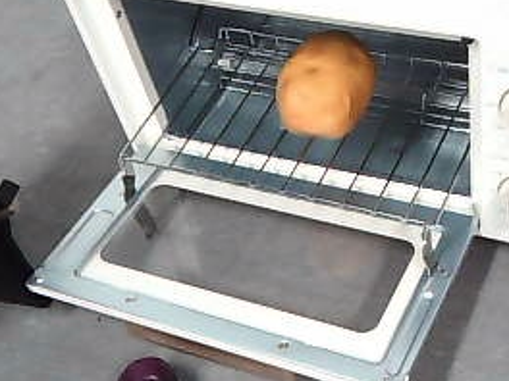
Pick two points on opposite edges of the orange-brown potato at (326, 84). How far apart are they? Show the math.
Actual size ≈ 6.5 cm
Endpoints: (278, 84), (373, 84)
Apparent size = 373 − 278 = 95 px
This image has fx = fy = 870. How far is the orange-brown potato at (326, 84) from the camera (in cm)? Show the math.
Depth = focal length × actual size ÷ apparent size = 870 × 6.5 ÷ 95 = 59.5 cm
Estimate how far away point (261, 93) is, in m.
0.721
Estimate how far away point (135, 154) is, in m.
0.723
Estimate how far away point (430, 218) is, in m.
0.628
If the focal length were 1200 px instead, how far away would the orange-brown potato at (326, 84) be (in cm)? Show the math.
Depth = focal length × actual size ÷ apparent size = 1200 × 6.5 ÷ 95 = 82.1 cm
